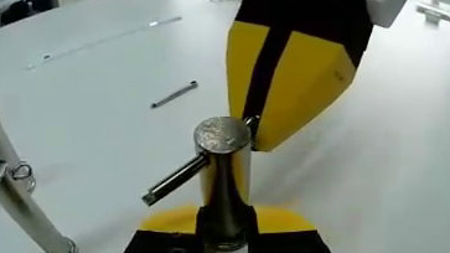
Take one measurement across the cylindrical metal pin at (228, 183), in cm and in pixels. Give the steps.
Real size ≈ 1.7 cm
Endpoints: (201, 183), (248, 183)
Apparent size = 248 - 201 = 47 px
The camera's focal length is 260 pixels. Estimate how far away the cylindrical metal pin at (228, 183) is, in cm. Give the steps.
Depth = focal length * real size / apparent size = 260 * 1.7 / 47 = 9.4 cm
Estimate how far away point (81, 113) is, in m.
0.213
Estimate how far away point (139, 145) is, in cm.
17.7
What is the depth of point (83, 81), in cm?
26.8
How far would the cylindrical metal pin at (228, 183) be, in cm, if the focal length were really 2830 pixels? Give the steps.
Depth = focal length * real size / apparent size = 2830 * 1.7 / 47 = 102.4 cm
